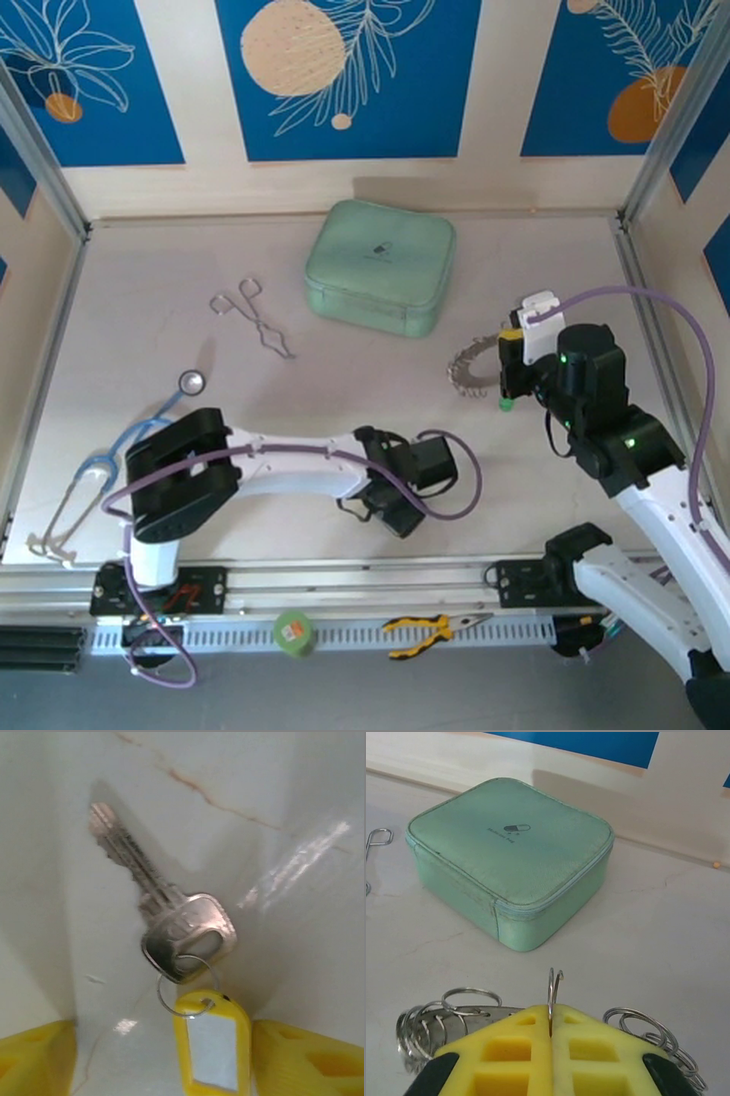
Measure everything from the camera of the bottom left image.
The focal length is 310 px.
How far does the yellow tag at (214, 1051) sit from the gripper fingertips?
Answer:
1.6 centimeters
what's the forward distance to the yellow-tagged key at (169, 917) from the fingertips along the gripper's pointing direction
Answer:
0.8 centimeters
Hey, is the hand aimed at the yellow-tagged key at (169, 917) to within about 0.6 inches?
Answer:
no
